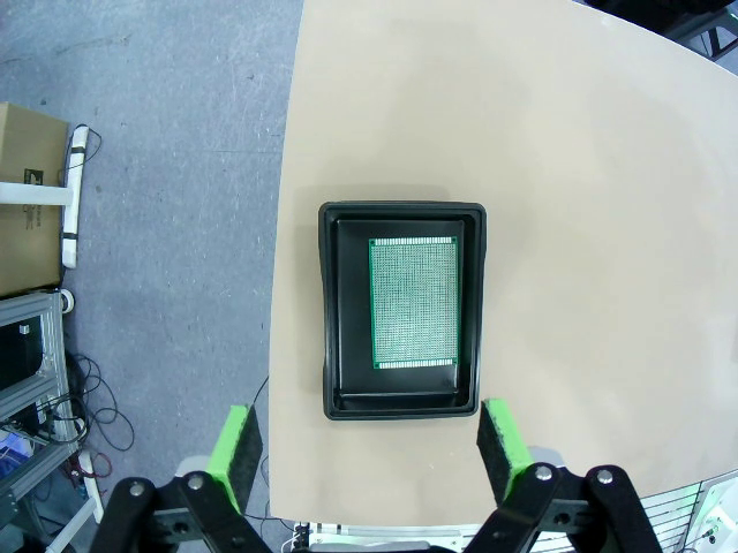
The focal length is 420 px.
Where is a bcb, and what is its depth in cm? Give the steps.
Position in the image: (414, 302)
Edges: (413, 237), (416, 366)
Span in pixels = √((416 − 413)² + (366 − 237)²) = 129 px
Physical span ≈ 11.9 cm
Depth = focal length × physical span / span in pixels = 420 × 11.9 / 129 = 38.7 cm
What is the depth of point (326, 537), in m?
0.547
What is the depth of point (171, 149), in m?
1.168
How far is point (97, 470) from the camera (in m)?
1.316
